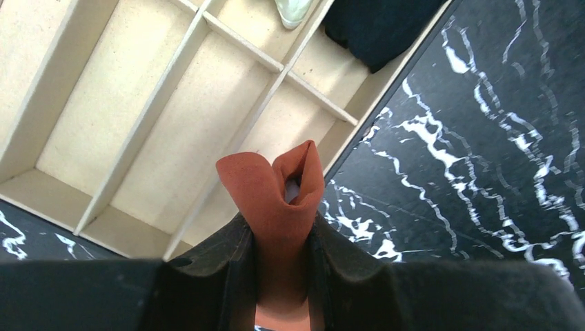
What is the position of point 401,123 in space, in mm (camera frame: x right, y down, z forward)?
(95, -37, 247)

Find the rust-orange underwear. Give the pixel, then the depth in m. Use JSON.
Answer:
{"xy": [270, 189], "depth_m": 0.110}

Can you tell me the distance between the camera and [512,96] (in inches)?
9.84

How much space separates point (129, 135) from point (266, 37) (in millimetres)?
115

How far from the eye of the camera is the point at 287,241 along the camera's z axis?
106mm

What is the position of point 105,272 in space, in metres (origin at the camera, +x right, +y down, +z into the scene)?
(-0.022, 0.012, 0.035)

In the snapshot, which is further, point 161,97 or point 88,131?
point 88,131

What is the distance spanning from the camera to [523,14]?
0.231m

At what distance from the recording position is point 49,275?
3.2cm

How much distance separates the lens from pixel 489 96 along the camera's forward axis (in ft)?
0.813

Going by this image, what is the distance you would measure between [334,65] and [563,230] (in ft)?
0.953

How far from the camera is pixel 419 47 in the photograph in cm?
18.4

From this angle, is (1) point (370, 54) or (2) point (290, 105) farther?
(2) point (290, 105)

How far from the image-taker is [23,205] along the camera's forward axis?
0.182m

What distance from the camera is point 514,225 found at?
0.290 meters

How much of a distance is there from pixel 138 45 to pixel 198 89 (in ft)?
0.161

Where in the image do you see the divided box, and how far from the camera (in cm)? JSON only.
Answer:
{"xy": [124, 103], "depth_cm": 21.6}

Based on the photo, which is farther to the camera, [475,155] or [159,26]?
[475,155]

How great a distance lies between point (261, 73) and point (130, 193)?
0.460 feet
